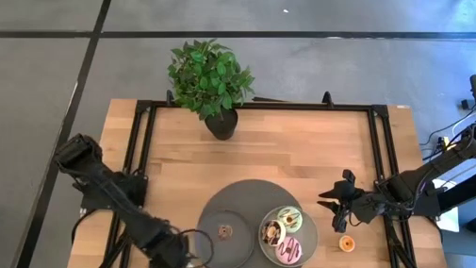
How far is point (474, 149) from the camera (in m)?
0.705
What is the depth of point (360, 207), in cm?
74.0
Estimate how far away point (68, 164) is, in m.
0.676
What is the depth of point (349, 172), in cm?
88.6
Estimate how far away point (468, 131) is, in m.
0.750
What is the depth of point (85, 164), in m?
0.720
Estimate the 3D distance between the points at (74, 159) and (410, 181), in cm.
80.0
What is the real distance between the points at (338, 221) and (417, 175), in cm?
22.8
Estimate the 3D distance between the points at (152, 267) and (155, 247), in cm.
15.7
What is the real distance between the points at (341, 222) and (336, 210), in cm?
4.3
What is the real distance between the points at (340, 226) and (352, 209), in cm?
6.4
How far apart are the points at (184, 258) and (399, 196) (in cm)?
55.8
